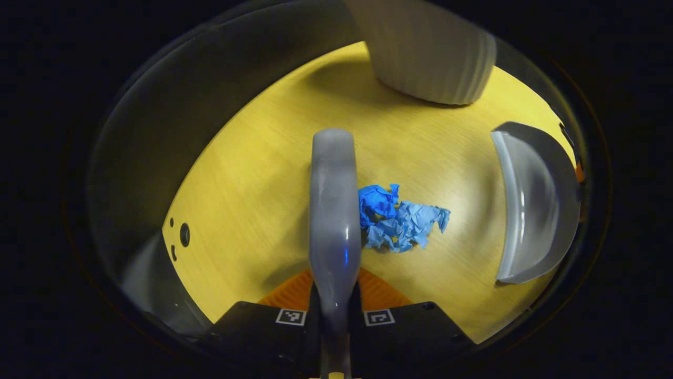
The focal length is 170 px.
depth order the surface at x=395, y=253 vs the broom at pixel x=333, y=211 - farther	surface at x=395, y=253
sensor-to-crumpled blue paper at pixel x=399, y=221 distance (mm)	133
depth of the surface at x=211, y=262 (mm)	192
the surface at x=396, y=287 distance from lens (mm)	130
